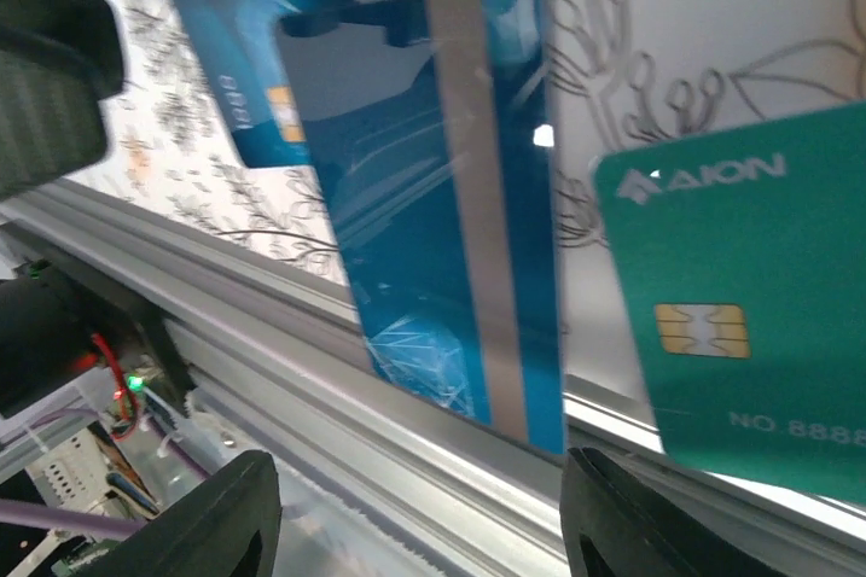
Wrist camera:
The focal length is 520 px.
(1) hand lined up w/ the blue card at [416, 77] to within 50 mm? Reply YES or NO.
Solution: NO.
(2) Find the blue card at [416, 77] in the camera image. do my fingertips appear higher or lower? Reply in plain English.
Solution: The fingertips are lower in the camera image.
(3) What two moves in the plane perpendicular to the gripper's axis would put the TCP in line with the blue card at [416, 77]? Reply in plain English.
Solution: Shift 2 mm left and 68 mm up.
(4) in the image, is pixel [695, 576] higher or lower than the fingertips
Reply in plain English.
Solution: Pixel [695, 576] is lower in the image.
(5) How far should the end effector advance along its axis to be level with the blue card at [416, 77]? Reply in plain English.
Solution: Approximately 14 mm.
